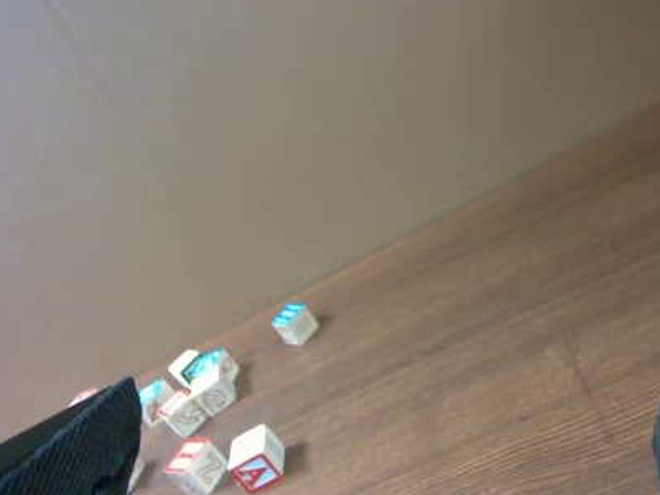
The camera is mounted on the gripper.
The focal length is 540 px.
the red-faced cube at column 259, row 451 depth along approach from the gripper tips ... 8 inches
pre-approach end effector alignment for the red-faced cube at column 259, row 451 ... left: 4 inches; down: 9 inches
